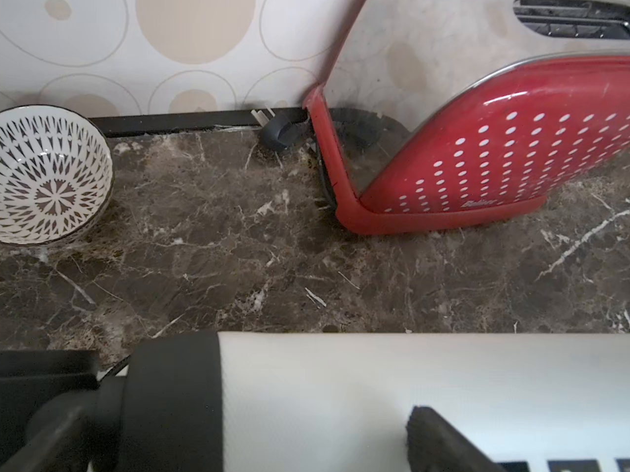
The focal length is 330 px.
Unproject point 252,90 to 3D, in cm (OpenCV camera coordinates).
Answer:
(-7.5, -16.1, 38.4)

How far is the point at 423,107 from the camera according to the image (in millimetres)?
265

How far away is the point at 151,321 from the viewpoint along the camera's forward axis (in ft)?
0.88

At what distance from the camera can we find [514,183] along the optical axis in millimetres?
360

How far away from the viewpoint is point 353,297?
35.4cm

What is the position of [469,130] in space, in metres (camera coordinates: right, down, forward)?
(0.104, -0.069, 0.258)

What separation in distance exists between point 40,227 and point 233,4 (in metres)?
0.25

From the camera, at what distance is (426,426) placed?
0.09 m

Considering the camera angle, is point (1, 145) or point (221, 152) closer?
point (1, 145)

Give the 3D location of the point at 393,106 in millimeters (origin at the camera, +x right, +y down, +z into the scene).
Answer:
(61, -99, 289)

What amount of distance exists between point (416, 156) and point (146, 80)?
0.880 ft

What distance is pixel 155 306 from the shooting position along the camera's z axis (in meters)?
0.27

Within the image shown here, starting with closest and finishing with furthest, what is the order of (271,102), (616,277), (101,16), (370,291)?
1. (101,16)
2. (370,291)
3. (271,102)
4. (616,277)

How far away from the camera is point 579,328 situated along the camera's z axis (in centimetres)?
45.6

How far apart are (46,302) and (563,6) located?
0.45m

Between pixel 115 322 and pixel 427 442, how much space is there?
0.853 feet

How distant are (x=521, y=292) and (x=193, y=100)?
434 mm

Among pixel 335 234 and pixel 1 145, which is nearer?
pixel 1 145

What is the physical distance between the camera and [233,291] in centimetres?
30.7

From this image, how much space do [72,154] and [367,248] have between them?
1.008 ft

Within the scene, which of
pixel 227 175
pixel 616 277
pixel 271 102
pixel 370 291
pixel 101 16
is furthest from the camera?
pixel 616 277

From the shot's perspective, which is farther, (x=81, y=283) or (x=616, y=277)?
(x=616, y=277)

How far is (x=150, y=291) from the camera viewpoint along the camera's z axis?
277 mm
